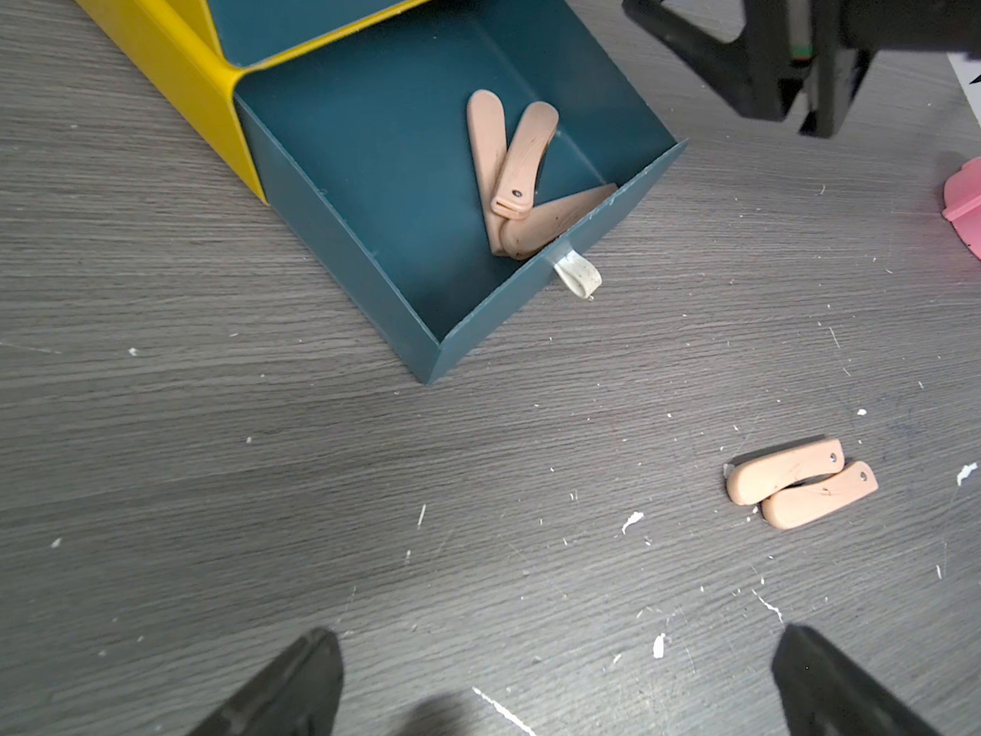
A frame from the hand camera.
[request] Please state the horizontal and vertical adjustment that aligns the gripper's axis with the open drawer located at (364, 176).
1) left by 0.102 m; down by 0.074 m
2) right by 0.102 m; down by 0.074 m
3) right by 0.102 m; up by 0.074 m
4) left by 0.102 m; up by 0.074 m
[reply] 4)
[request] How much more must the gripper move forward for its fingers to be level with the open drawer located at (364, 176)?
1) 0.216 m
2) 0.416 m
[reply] 1)
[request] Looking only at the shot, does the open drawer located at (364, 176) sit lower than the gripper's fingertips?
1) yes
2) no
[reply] 2)
